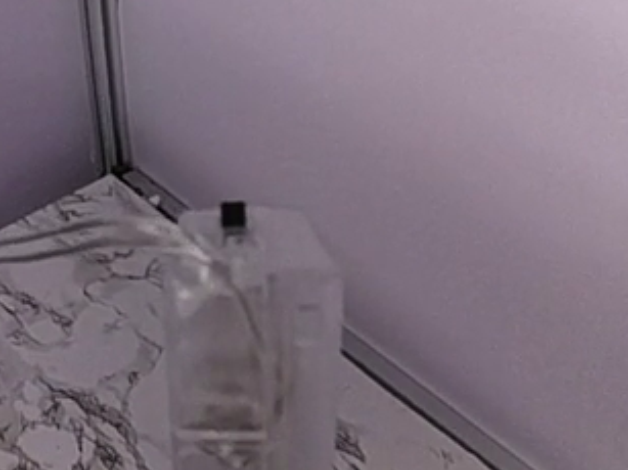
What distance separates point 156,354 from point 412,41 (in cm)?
33.6

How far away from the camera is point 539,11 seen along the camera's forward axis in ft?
1.265

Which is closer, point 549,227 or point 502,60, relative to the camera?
point 502,60

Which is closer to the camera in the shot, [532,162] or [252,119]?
[532,162]

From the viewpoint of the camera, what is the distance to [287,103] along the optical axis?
0.578 metres

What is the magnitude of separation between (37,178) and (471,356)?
50.8cm

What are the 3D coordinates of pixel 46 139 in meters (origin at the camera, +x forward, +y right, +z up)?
(0.738, -0.295, 0.106)

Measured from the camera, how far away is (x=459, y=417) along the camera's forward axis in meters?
0.578

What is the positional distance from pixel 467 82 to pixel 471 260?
135mm

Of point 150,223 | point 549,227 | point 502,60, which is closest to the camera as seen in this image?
point 502,60

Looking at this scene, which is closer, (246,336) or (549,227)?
(246,336)

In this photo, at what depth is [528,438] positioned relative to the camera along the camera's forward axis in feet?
1.796

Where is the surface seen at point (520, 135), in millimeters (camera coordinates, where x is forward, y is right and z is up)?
(435, 132, 63)

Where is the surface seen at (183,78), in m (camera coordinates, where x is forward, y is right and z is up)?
(0.670, -0.126, 0.153)

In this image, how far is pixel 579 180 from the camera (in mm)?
417

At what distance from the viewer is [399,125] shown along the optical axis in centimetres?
50.5

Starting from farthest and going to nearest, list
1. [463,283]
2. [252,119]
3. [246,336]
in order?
[252,119] → [463,283] → [246,336]

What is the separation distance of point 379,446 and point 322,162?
236 mm

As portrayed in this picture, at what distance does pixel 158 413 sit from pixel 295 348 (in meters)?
0.514

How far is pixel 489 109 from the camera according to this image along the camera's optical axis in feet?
1.456

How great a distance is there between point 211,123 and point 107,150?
0.195m

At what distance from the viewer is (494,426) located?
22.42 inches

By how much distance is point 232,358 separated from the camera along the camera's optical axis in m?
0.066
